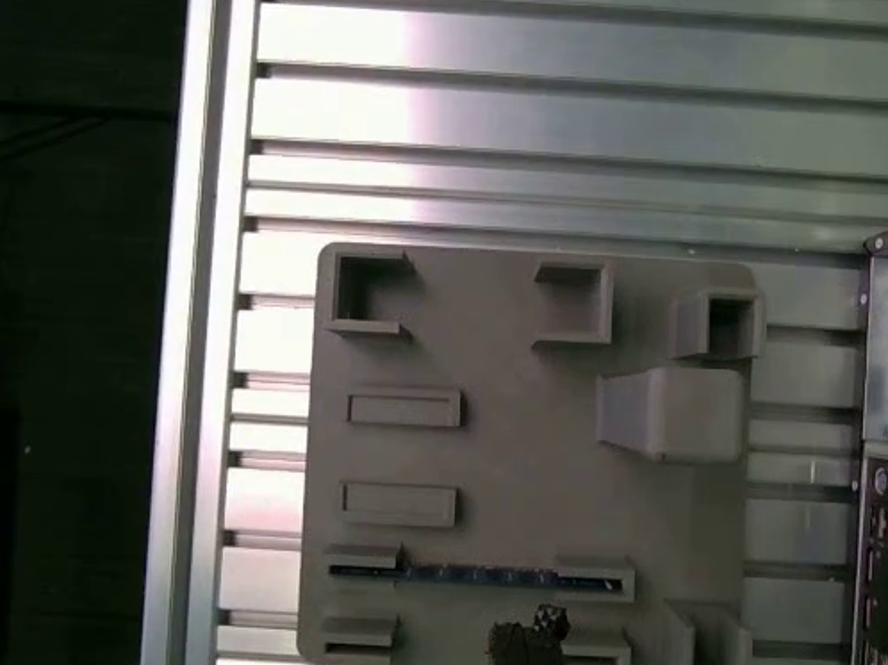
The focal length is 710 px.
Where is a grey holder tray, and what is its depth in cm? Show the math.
Location: (519, 450)
Endpoints: (308, 454), (745, 475)
Apparent size = sqrt((745 - 308)^2 + (475 - 454)^2) = 438 px
Actual size ≈ 21.6 cm
Depth = focal length * actual size / apparent size = 710 * 21.6 / 438 = 35.0 cm
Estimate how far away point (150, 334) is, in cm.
116.9
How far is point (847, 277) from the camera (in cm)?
35.7
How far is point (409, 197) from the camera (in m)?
0.358
